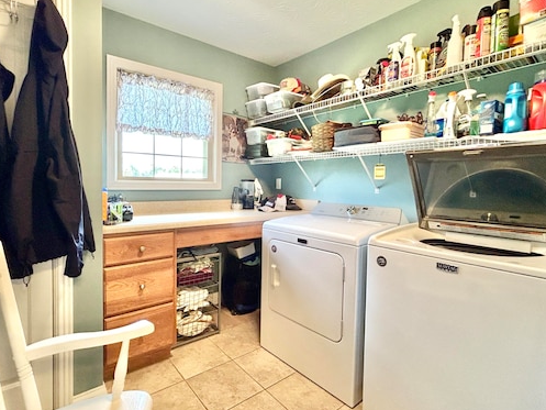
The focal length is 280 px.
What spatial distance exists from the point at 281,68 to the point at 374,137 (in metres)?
1.64

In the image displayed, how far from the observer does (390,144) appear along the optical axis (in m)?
1.73

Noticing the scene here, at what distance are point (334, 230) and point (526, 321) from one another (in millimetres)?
860

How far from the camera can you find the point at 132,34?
2055 mm

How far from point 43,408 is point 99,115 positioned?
4.80 ft

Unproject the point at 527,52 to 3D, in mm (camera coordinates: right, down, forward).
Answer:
(1145, -695, 1315)

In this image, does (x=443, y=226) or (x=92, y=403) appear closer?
(x=92, y=403)

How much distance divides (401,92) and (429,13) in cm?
54

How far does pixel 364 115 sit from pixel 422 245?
135 cm

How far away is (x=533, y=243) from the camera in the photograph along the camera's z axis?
4.41 ft

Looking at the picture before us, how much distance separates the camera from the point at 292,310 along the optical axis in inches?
71.1

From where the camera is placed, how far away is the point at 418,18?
6.39 feet

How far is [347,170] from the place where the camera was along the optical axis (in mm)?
2373

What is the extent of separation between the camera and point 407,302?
4.27 feet

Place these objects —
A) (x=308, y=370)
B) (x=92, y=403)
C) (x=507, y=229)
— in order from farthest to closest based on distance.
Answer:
(x=308, y=370) → (x=507, y=229) → (x=92, y=403)

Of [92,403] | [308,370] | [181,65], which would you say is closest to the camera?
[92,403]

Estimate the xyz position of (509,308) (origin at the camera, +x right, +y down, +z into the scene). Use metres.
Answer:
(0.83, 0.36, 1.05)

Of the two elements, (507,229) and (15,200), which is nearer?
(15,200)

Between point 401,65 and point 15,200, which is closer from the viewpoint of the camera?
point 15,200

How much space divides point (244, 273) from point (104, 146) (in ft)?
5.21

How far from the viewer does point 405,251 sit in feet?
4.28

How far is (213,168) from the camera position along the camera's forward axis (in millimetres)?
2621

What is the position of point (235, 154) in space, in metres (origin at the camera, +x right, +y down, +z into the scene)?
(-0.39, -0.52, 2.77)
